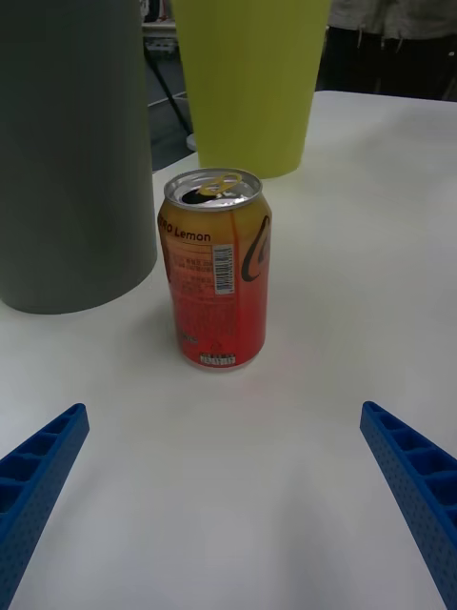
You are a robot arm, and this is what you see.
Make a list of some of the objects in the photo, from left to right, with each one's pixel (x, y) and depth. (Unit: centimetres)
1. gray bin: [77, 232], 27.6 cm
2. red soda can: [215, 224], 18.9 cm
3. yellow-green bin: [250, 67], 42.1 cm

